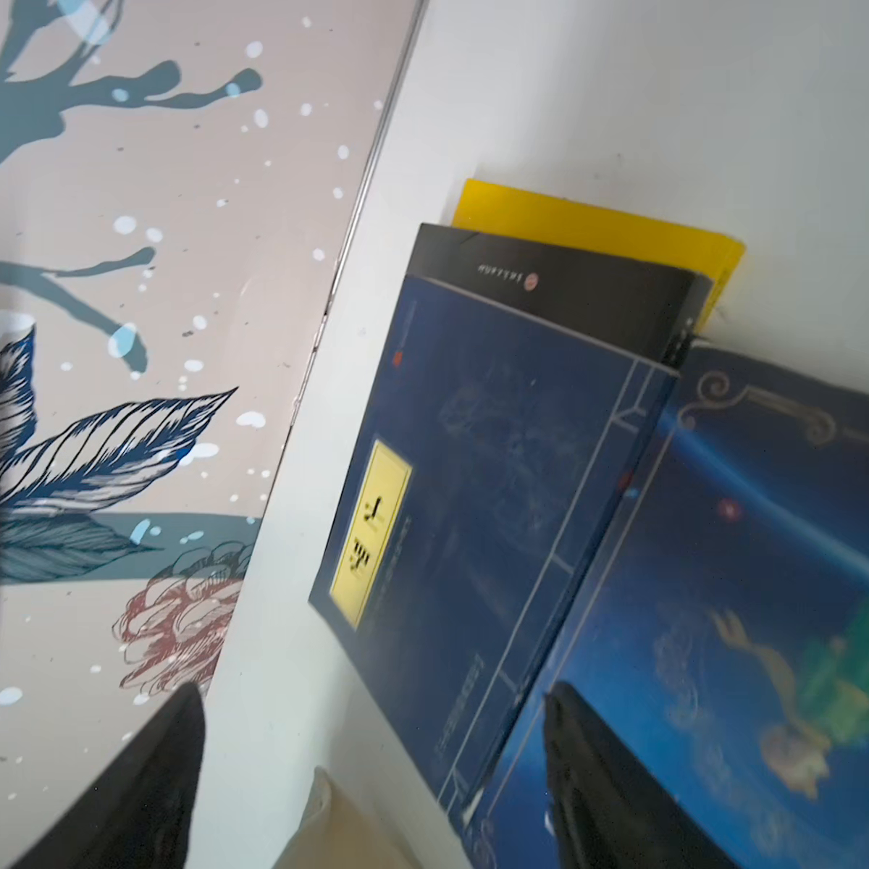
Is the gap between the fingertips and the yellow book smaller than 100 mm?
=> Nope
